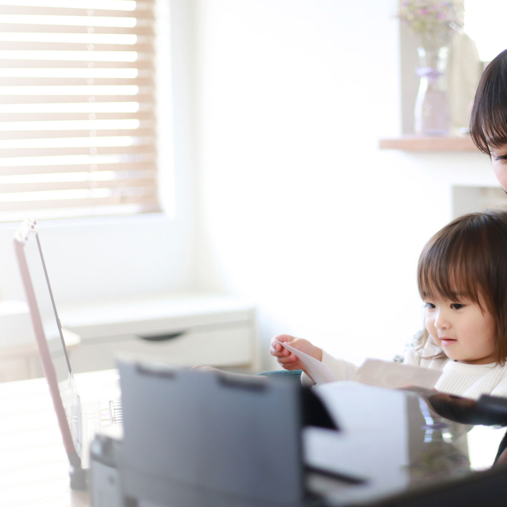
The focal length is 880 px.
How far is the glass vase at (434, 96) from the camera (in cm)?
203.7
